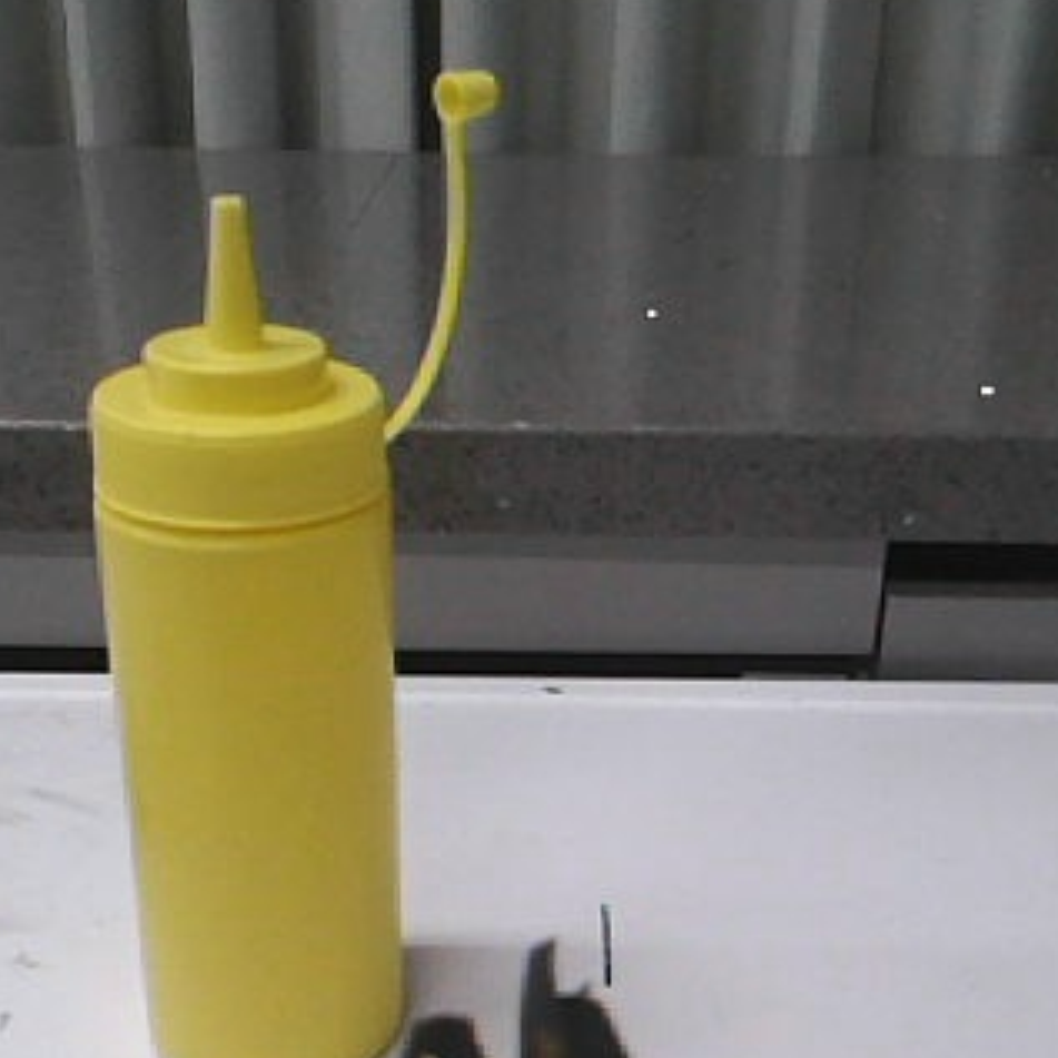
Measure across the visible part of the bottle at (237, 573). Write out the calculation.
Physical size ≈ 6.2 cm
Edge pixels: (98, 560), (393, 589)
Size in pixels = √((393 − 98)² + (589 − 560)²) = 296 px
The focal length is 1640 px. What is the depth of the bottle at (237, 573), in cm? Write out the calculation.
Depth = focal length × physical size / size in pixels = 1640 × 6.2 / 296 = 34.4 cm
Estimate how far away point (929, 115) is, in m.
1.143
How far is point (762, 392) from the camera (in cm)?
59.9
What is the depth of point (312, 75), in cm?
113.4
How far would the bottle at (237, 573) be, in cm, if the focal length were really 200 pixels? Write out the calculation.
Depth = focal length × physical size / size in pixels = 200 × 6.2 / 296 = 4.2 cm
